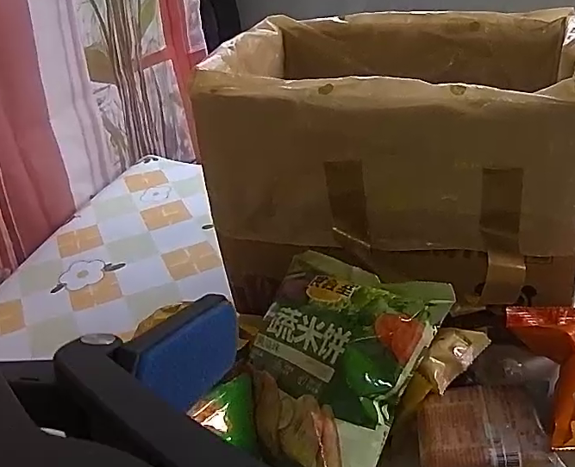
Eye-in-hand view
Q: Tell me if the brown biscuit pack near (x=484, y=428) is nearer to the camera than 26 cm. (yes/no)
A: No.
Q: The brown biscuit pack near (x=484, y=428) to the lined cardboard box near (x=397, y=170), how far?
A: 18.5 cm.
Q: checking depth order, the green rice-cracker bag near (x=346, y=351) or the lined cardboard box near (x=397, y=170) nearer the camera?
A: The green rice-cracker bag.
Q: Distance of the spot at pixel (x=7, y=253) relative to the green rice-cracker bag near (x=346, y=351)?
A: 53.1 cm.
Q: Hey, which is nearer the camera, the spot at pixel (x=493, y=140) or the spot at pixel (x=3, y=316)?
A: The spot at pixel (x=493, y=140).
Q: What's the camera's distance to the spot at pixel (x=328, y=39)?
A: 61.8 cm.
